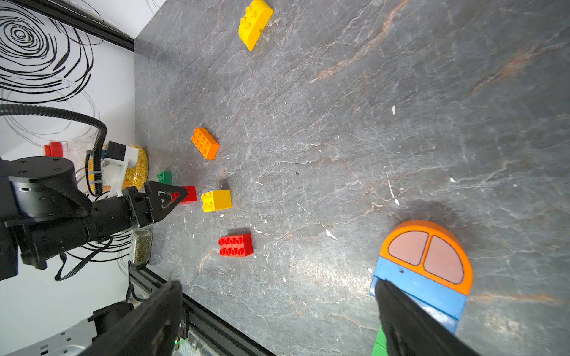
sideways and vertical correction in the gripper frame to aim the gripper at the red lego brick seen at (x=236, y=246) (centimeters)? left: 7 / down: 16
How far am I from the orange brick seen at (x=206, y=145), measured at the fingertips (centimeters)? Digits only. 34
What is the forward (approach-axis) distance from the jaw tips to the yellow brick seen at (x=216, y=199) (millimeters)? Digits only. 234
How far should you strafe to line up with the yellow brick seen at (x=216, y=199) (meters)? left: 0.11
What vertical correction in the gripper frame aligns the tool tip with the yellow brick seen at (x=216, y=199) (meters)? down: 0.10
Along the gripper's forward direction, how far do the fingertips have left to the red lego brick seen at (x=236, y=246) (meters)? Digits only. 0.19
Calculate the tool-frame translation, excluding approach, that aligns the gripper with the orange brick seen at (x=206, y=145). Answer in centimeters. left: 14 / down: 3
